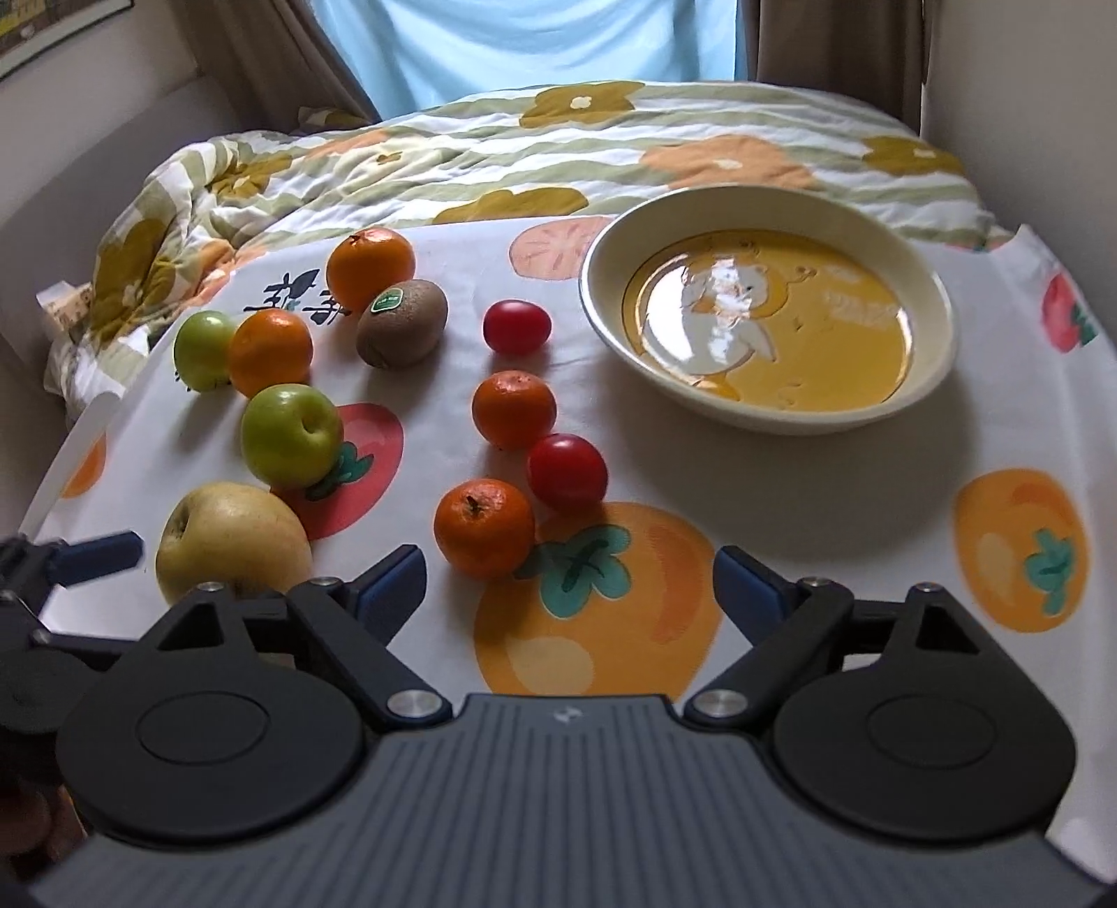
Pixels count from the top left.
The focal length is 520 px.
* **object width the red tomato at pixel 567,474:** 3.2 cm
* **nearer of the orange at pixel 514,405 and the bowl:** the orange
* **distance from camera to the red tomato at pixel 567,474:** 19.9 cm
